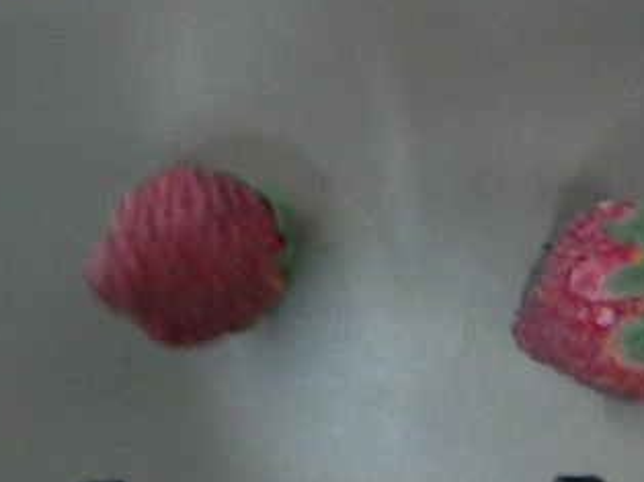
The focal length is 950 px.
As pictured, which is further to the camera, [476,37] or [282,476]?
[282,476]

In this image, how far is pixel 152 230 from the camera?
0.574ft

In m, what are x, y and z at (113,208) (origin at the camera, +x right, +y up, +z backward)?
(-0.042, 0.007, -0.191)

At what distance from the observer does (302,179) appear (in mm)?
183

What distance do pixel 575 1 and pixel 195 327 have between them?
3.57 inches

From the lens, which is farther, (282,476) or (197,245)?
(282,476)

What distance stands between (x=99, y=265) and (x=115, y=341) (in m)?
0.03

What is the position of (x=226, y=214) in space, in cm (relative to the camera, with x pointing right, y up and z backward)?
(-1.8, 0.5, -17.4)

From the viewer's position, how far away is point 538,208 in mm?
179

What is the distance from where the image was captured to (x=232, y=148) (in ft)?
0.60

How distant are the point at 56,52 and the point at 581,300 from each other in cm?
10.7

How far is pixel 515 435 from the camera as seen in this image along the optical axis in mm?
195

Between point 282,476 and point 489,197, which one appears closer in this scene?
point 489,197

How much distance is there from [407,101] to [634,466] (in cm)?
8.5

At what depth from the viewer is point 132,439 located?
0.21m

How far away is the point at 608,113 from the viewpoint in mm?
172

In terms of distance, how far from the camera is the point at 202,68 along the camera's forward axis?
0.18 metres

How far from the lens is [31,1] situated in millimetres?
179

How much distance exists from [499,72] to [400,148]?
0.02 meters

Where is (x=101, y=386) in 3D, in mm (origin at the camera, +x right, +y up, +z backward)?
(-47, -31, -205)

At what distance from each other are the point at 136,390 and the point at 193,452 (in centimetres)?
1.8
